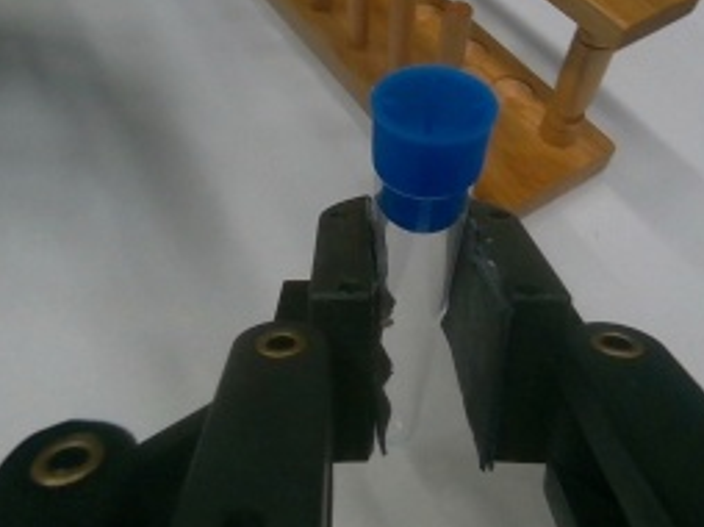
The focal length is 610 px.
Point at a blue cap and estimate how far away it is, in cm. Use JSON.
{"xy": [433, 145], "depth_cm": 6.4}
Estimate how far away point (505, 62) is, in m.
0.261
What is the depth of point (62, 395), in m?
0.192
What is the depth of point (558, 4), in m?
0.186
